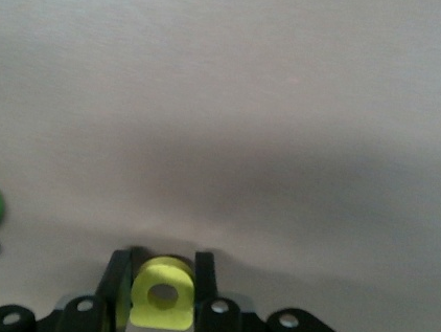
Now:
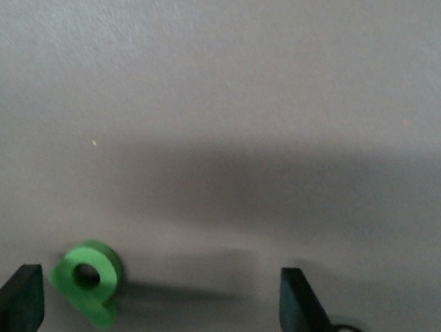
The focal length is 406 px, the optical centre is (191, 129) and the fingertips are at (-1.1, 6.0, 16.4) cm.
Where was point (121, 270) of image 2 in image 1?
[1, 207]
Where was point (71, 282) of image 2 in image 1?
out of view
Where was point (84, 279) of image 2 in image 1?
out of view
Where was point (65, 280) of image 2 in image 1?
out of view
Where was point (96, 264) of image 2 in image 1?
out of view
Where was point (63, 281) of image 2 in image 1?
out of view
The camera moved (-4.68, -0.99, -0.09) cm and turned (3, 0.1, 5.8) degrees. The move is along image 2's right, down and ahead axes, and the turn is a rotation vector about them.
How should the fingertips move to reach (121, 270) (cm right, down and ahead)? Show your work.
Same point in image 1: (1, 207)
Lens distortion: small
With the camera's turn undone = (1, 207) rotated by (-3, -0.1, -5.8) degrees = (8, 249)
Shift in x = 8 - 121 = -113 px
Pixels from centre = 8 - 191 = -183 px
Depth = (focal length * move right - pixels from centre * move ahead) / shift = (406 * (-4.68) - (-183) * (-0.09)) / (-113) = (-1900.08 - 16.47) / (-113) = -1916.55 / (-113) = 17.0 cm
Right of the camera = (x - centre x) * depth / focal length = (121 - 191) * 17.0 / 406 = -2.9 cm
Down from the camera = (y - centre y) * depth / focal length = (270 - 129) * 17.0 / 406 = 5.9 cm
Offset = (right, down, depth) - fingertips = (-2.9, 5.9, 17.0) - (-1.1, 6.0, 16.4) = (-1.8, -0.1, 0.6) cm
Between the fingers? maybe
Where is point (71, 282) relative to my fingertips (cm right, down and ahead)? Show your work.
Same point in image 1: out of view, so can't triangulate
Depth ≈ 15.9 cm
Right of the camera = (x - centre x) * depth / focal length = (71 - 191) * 15.9 / 406 = -4.7 cm
Down from the camera = (y - centre y) * depth / focal length = (282 - 129) * 15.9 / 406 = 6.0 cm
Offset = (right, down, depth) - fingertips = (-4.7, 6.0, 15.9) - (-1.1, 6.0, 16.4) = (-3.6, 0.0, -0.5) cm
Between the fingers? maybe
